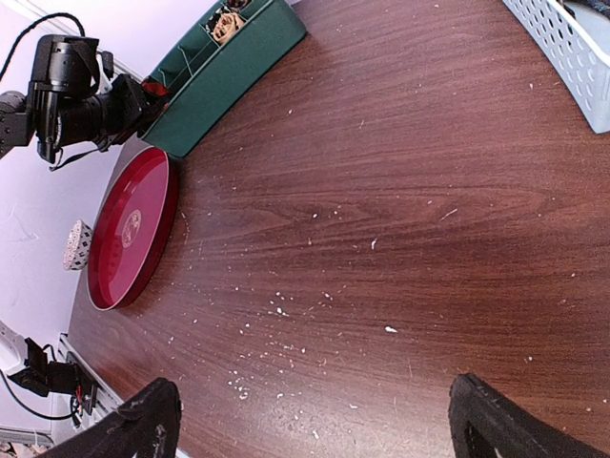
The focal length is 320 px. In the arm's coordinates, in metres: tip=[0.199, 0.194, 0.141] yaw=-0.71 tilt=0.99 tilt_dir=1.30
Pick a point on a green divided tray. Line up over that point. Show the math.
Green divided tray: at (208, 75)
Spot straight below the gripper: (422, 378)
Error right in the picture ~ -0.203 m
Error up in the picture ~ 0.371 m
Picture right, in the arm's axes = (cos(yaw), sin(yaw)) = (cos(-0.71), sin(-0.71)) = (0.758, -0.652)
Picture up, in the arm's axes = (-sin(yaw), cos(yaw)) = (0.652, 0.758)
Move = error right * picture right + error up * picture up = -0.203 * (0.758, -0.652) + 0.371 * (0.652, 0.758) = (0.088, 0.414) m
Target = tip + move = (0.199, 0.194) + (0.088, 0.414) = (0.287, 0.608) m
Length of the move = sqrt(0.088**2 + 0.414**2) = 0.423 m
Lined up to begin with (within 0.02 m)? 0.423 >= 0.02, so no
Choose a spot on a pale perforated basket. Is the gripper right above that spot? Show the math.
Pale perforated basket: at (566, 54)
Spot straight below the gripper: (422, 378)
Error right in the picture ~ 0.168 m
Error up in the picture ~ 0.190 m
Picture right, in the arm's axes = (cos(yaw), sin(yaw)) = (cos(-0.71), sin(-0.71)) = (0.758, -0.652)
Picture up, in the arm's axes = (-sin(yaw), cos(yaw)) = (0.652, 0.758)
Move = error right * picture right + error up * picture up = 0.168 * (0.758, -0.652) + 0.190 * (0.652, 0.758) = (0.251, 0.034) m
Target = tip + move = (0.199, 0.194) + (0.251, 0.034) = (0.450, 0.228) m
Length of the move = sqrt(0.251**2 + 0.034**2) = 0.253 m
Lined up (within 0.02 m)? 0.253 >= 0.02, so no
